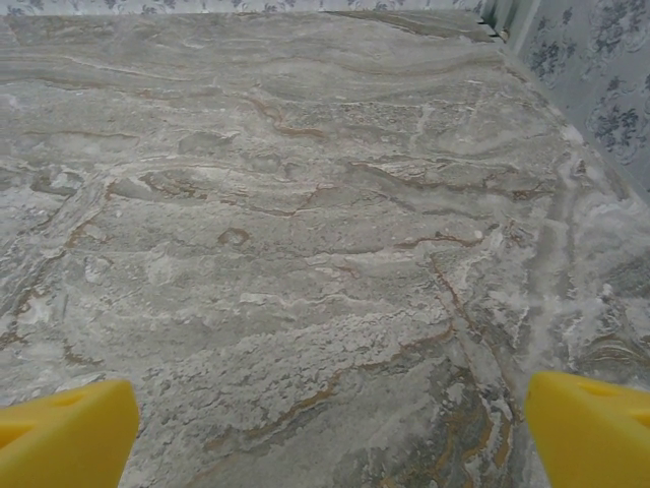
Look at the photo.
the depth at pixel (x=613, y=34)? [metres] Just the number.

0.321

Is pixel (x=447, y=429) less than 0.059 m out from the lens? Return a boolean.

false

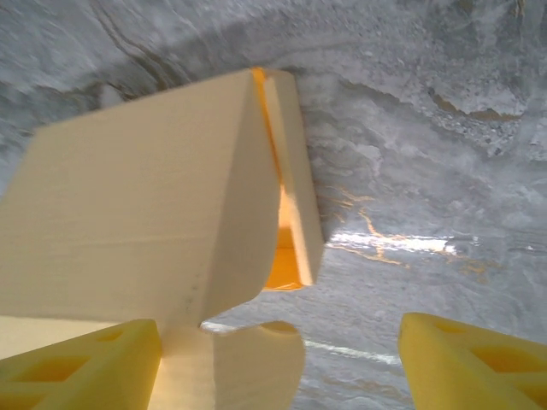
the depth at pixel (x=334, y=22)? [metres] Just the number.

0.155

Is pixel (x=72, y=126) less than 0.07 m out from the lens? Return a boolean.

false

